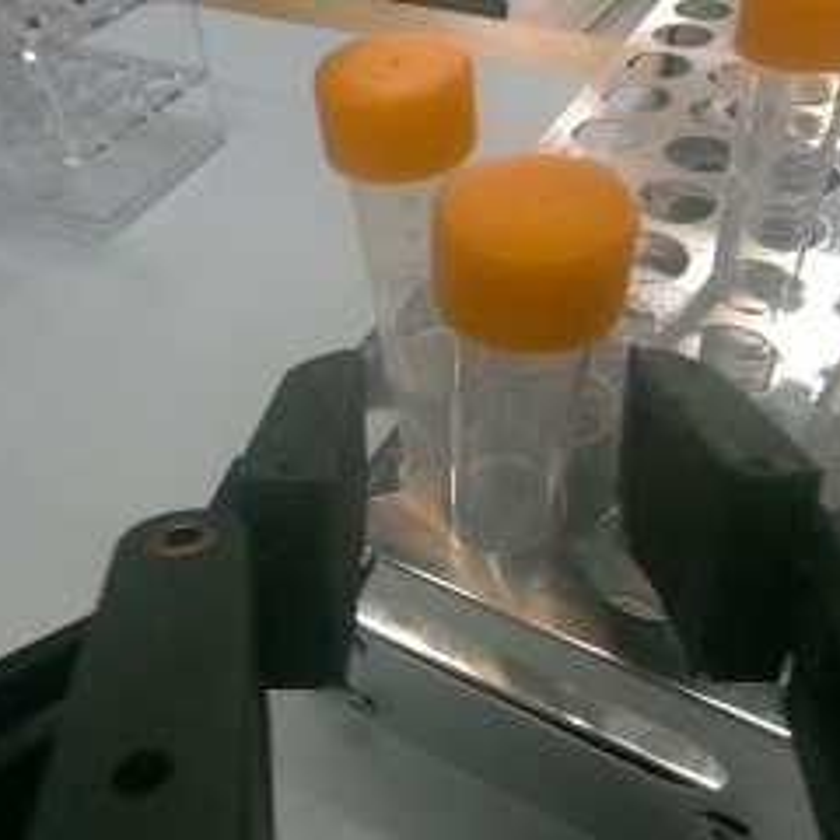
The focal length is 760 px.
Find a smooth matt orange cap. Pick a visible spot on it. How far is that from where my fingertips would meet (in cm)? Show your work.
Where the fingertips would meet: at (500, 464), depth ≈ 11.2 cm
Smooth matt orange cap: at (393, 85), depth ≈ 9.3 cm
Ahead = object depth − fingertip depth = 9.3 − 11.2 = -1.9 cm
Right of the fingertips ≈ -1.5 cm
Down from the fingertips ≈ -4.8 cm
Distance = √(ahead² + right² + down²) = √((-1.9)² + (-1.5)² + (-4.8)²) = 5.4 cm
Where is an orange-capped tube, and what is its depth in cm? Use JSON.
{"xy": [537, 211], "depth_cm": 6.4}
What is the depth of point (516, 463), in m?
0.086
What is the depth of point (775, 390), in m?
0.126
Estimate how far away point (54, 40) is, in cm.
25.3
